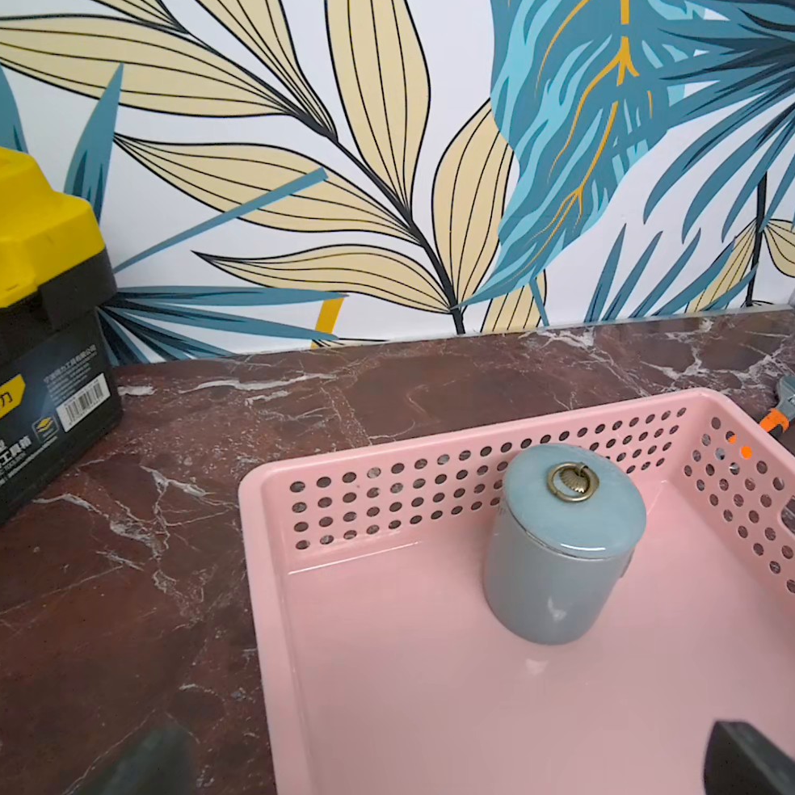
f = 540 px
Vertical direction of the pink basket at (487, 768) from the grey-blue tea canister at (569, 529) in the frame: down
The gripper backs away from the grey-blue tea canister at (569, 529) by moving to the left.
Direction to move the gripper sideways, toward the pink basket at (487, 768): right.
